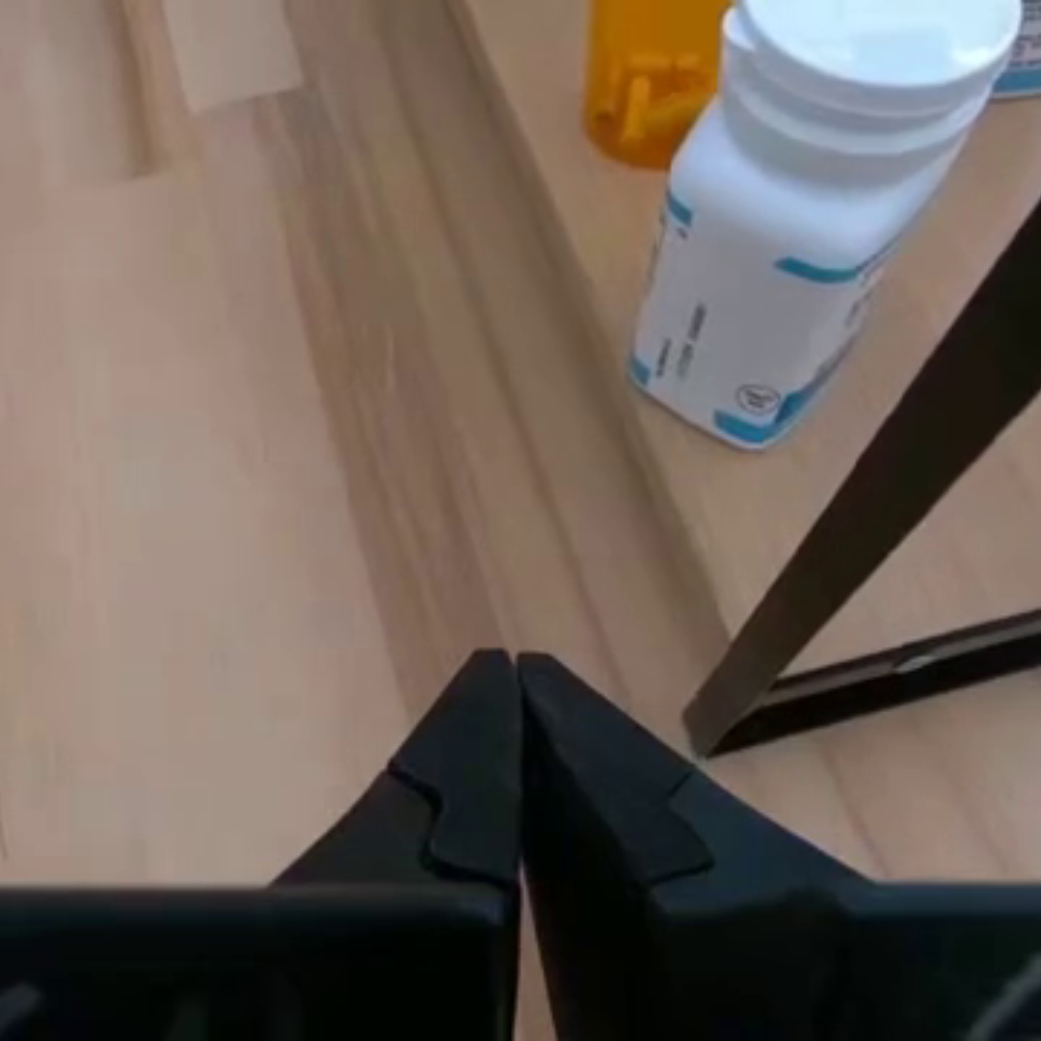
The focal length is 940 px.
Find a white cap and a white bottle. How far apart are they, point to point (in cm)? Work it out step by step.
White cap: at (874, 56), depth ≈ 12.9 cm
White bottle: at (828, 134), depth ≈ 13.5 cm
Offset in the image plane ≈ 0.9 cm
Depth offset = 13.5 − 12.9 = 0.6 cm
Distance = √(offset in the image plane² + depth offset²) = √(0.9² + 0.6²) = 1.1 cm
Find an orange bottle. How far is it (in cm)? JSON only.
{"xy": [654, 88], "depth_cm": 22.5}
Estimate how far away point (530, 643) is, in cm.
22.9
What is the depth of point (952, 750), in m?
0.211
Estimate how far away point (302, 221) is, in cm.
29.5
